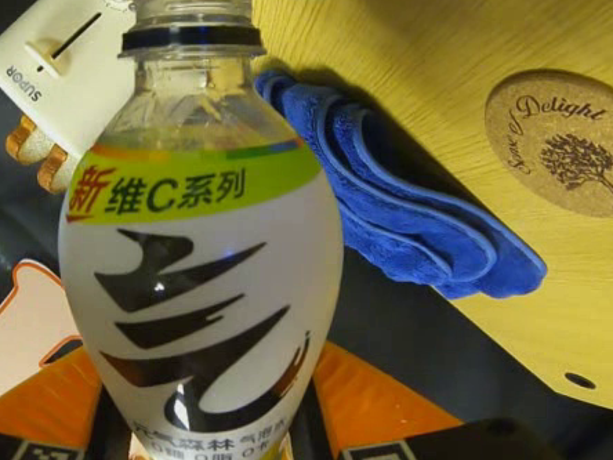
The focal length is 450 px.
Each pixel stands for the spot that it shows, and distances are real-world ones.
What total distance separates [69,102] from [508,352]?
2.910ft

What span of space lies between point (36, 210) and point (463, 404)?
0.868m

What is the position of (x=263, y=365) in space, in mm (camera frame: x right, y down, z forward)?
(-9, 36, 99)

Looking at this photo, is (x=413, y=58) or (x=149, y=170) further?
(x=413, y=58)

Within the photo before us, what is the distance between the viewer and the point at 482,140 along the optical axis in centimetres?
25.6

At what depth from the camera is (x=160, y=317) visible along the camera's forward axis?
0.288 ft

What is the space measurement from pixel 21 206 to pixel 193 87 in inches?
24.68

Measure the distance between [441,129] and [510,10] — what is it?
0.130 m

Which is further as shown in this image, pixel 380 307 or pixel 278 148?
pixel 380 307

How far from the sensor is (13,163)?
21.86 inches

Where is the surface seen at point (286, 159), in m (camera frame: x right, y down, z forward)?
(-0.004, -0.018, 0.097)

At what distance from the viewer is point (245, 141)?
0.304 ft

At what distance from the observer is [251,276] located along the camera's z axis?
0.089m

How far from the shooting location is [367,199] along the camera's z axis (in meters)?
0.363

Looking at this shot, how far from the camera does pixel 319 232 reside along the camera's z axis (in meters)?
0.101

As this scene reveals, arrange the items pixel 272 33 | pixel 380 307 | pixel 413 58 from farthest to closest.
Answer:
1. pixel 380 307
2. pixel 272 33
3. pixel 413 58

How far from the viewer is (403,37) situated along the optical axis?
0.218 meters

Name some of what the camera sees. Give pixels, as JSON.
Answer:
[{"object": "uncapped water bottle", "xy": [199, 267]}]
